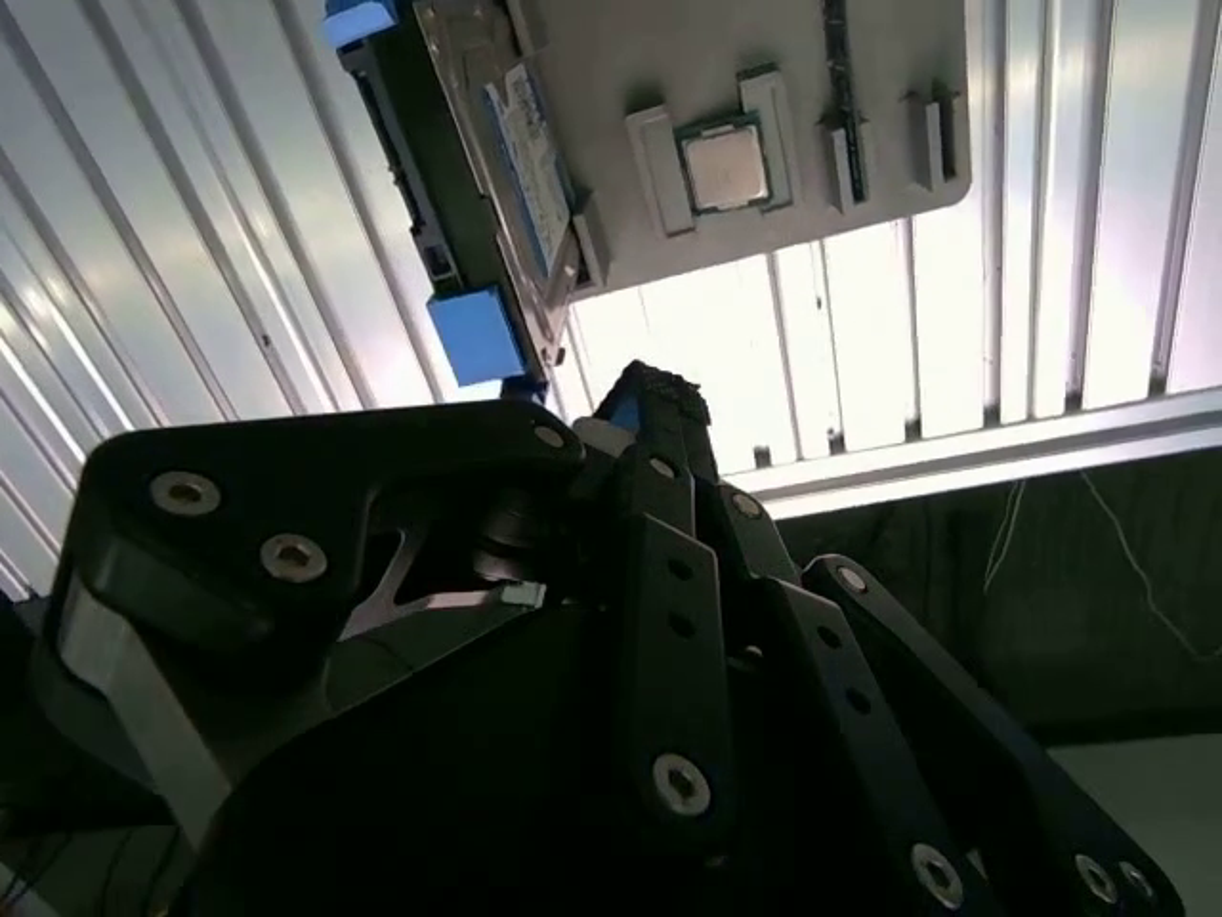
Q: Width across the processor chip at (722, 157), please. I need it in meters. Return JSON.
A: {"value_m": 0.032}
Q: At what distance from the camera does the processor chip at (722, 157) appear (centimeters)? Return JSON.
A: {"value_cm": 31.6}
